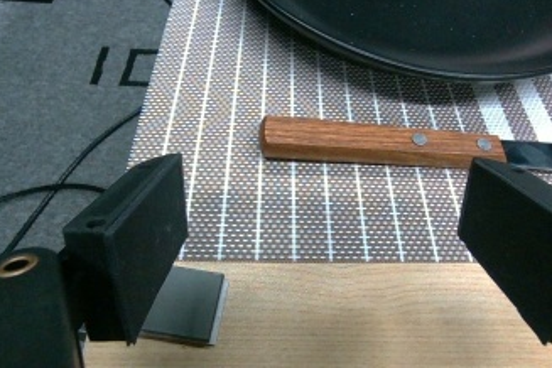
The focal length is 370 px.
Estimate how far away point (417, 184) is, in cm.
14.7
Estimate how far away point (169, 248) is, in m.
0.087
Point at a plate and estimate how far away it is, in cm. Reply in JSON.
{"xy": [448, 21], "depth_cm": 19.5}
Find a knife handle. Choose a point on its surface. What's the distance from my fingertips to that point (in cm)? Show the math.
Where the fingertips would meet: pixel (321, 190), depth ≈ 11.4 cm
Knife handle: pixel (306, 139), depth ≈ 13.8 cm
Ahead = object depth - fingertip depth = 13.8 - 11.4 = 2.4 cm
Right of the fingertips ≈ -0.4 cm
Down from the fingertips ≈ -1.7 cm
Distance = √(ahead² + right² + down²) = √(2.4² + (-0.4)² + (-1.7)²) = 3.0 cm
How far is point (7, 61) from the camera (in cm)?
97.3
